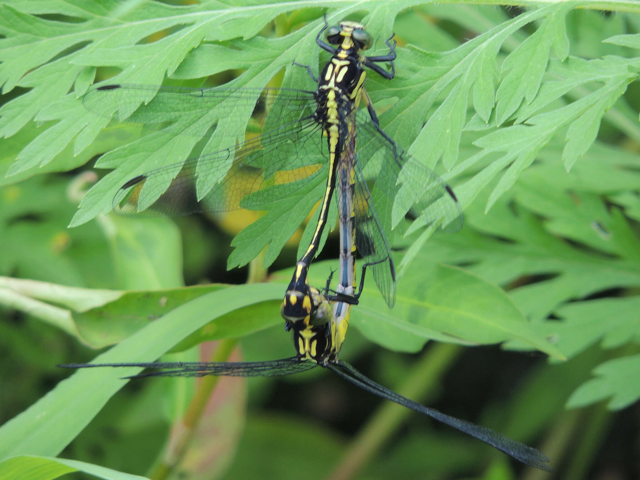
1. To pick up the mating dragonfly pair, how wide is it across? Roughly is fine. Tell me briefly.
That'd be about 0.08 meters.
2. How long is the dragonfly at <326, 357> in reality? Roughly is fine. Tell me briefly.
I make the dragonfly at <326, 357> about 0.08 meters.
3. If you stretched a string from the dragonfly at <326, 357> straight to the mating dragonfly pair at <293, 173>, how long would it be? Roughly is fine. Tell me briefly.
About 0.03 meters.
